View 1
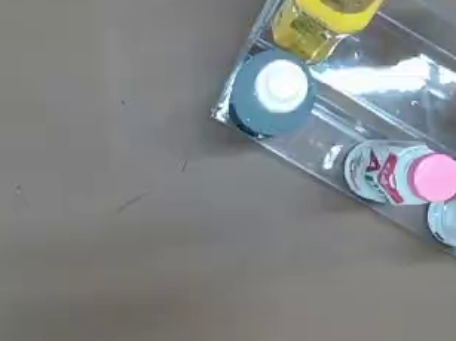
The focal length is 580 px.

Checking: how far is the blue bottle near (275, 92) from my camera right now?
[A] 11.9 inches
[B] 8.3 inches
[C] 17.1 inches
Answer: C
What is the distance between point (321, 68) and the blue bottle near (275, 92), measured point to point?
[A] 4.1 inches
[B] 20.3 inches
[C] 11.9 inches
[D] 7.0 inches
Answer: D
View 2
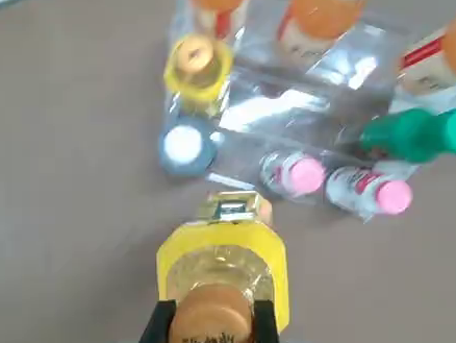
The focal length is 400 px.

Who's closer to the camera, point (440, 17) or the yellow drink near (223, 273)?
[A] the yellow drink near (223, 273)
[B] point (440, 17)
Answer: A
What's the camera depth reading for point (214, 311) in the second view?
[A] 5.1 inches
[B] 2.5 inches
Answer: A
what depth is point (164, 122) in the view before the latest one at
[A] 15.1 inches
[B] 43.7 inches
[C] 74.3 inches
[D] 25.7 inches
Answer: D
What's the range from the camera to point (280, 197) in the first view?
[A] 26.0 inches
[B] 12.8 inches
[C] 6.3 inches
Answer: A
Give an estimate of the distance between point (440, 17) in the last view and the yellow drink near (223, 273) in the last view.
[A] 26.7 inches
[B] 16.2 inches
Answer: A
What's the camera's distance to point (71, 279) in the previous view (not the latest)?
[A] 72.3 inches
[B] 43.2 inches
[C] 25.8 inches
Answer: C
